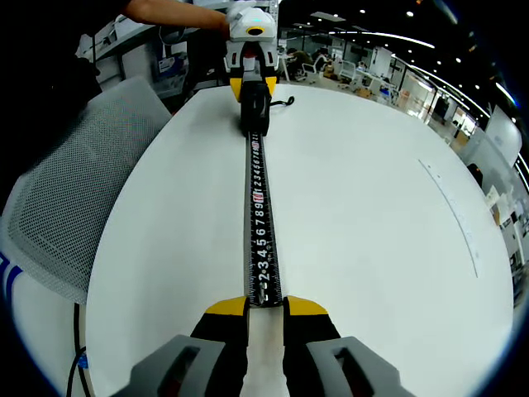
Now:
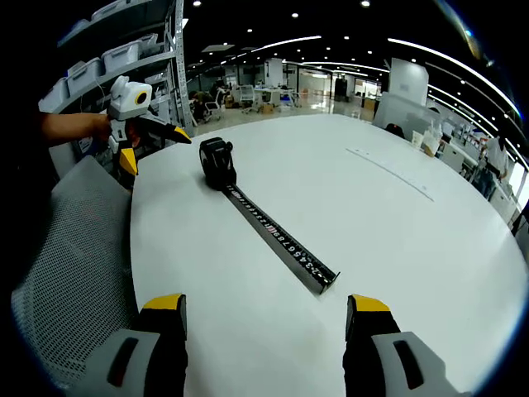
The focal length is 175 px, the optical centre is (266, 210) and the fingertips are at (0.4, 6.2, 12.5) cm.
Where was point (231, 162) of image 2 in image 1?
[266, 110]
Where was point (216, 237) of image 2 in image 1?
[204, 181]
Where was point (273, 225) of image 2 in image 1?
[264, 193]
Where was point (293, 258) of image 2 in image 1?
[252, 245]
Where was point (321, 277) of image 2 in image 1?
[263, 289]
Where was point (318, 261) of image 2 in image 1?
[276, 267]
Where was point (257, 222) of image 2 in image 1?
[250, 182]
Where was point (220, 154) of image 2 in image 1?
[254, 97]
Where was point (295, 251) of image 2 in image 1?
[262, 237]
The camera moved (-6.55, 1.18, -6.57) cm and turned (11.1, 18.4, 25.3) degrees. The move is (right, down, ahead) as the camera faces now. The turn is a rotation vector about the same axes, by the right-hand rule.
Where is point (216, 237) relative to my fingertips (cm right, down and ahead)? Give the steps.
Match in image 1: (204, 181)
Lens distortion: small
With the camera's turn undone = (204, 181) rotated by (-11.1, -18.4, -25.3) degrees = (131, 261)
Shift in x = 131 - 216 = -85 px
Pixels from centre = 131 - 266 = -135 px
Depth = (focal length * move right - pixels from centre * move ahead) / shift = (175 * (-6.55) - (-135) * (-6.57)) / (-85) = (-1146.25 - 886.95) / (-85) = -2033.2 / (-85) = 23.9 cm
Right of the camera ≈ -7.2 cm
Down from the camera ≈ 3.9 cm
Offset = (right, down, depth) - fingertips = (-7.2, 3.9, 23.9) - (0.4, 6.2, 12.5) = (-7.6, -2.3, 11.4) cm
Between the fingers? no
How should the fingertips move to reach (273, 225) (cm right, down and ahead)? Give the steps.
Match in image 1: (264, 193)
Lens distortion: small
With the camera's turn undone = (264, 193) rotated by (-11.1, -18.4, -25.3) degrees = (207, 242)
Shift in x = 207 - 273 = -66 px
Pixels from centre = 207 - 266 = -59 px
Depth = (focal length * move right - pixels from centre * move ahead) / shift = (175 * (-6.55) - (-59) * (-6.57)) / (-66) = (-1146.25 - 387.63) / (-66) = -1533.88 / (-66) = 23.2 cm
Right of the camera = (x - centre x) * depth / focal length = (273 - 266) * 23.2 / 175 = 0.9 cm
Down from the camera = (y - centre y) * depth / focal length = (225 - 210) * 23.2 / 175 = 2.0 cm
Offset = (right, down, depth) - fingertips = (0.9, 2.0, 23.2) - (0.4, 6.2, 12.5) = (0.5, -4.2, 10.7) cm
Between the fingers? no
